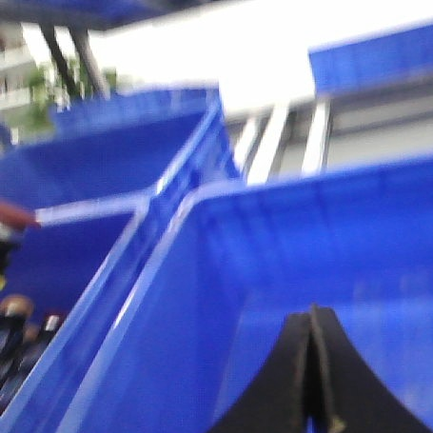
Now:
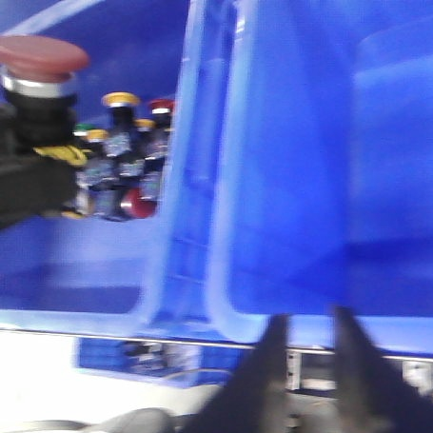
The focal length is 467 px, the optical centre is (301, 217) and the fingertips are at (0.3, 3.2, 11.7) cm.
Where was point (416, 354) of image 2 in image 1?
out of view
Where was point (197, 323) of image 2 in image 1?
out of view
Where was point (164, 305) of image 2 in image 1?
out of view
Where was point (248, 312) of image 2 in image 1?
out of view
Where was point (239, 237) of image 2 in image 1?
[98, 406]
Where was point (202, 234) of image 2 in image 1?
[60, 406]
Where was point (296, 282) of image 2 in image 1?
out of view
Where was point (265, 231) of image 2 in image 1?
[124, 413]
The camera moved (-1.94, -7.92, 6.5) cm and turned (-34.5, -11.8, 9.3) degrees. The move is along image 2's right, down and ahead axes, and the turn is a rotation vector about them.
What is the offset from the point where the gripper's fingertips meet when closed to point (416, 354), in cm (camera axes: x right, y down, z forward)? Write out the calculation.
Match in image 1: out of view, so can't triangulate
Depth by eye ≈ 21.6 cm
Right of the camera = (x - centre x) * depth / focal length = (416 - 301) * 21.6 / 467 = 5.3 cm
Down from the camera = (y - centre y) * depth / focal length = (354 - 217) * 21.6 / 467 = 6.3 cm
From the fingertips = (right, down, depth) - fingertips = (5.3, 6.3, 21.6) - (0.3, 3.2, 11.7) = (5.0, 3.1, 9.9) cm
If I closed now, would that point be between the fingertips? no
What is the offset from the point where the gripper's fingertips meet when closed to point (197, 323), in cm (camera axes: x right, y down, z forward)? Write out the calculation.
Match in image 1: out of view, so can't triangulate
Depth by eye ≈ 32.2 cm
Right of the camera = (x - centre x) * depth / focal length = (197 - 301) * 32.2 / 467 = -7.2 cm
Down from the camera = (y - centre y) * depth / focal length = (323 - 217) * 32.2 / 467 = 7.3 cm
From the fingertips = (right, down, depth) - fingertips = (-7.2, 7.3, 32.2) - (0.3, 3.2, 11.7) = (-7.5, 4.1, 20.5) cm
If I closed now, would that point be between the fingertips? no
